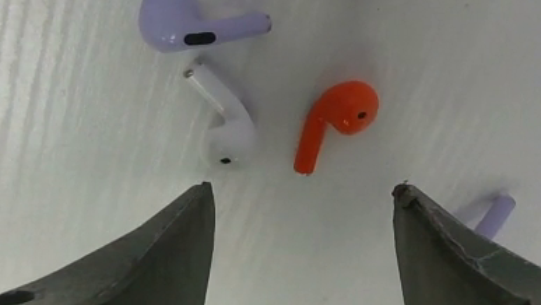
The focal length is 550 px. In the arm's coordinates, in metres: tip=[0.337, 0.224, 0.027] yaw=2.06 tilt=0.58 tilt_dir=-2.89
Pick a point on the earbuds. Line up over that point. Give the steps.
Earbuds: pixel (188, 20)
Where the gripper would land: (296, 176)
Gap right in the picture ≈ -0.028 m
Gap up in the picture ≈ 0.047 m
Picture right, in the arm's axes = (cos(yaw), sin(yaw)) = (cos(2.06), sin(2.06)) = (-0.470, 0.883)
Picture up, in the arm's axes = (-sin(yaw), cos(yaw)) = (-0.883, -0.470)
Move = gap right · picture right + gap up · picture up = -0.028 · (-0.470, 0.883) + 0.047 · (-0.883, -0.470) = (-0.028, -0.047) m
Goal = tip + move = (0.337, 0.224) + (-0.028, -0.047) = (0.309, 0.177) m
Length of the move = √((-0.028)² + (-0.047)²) = 0.055 m
Already lined up (within 0.02 m)? 0.055 ≥ 0.02, so no
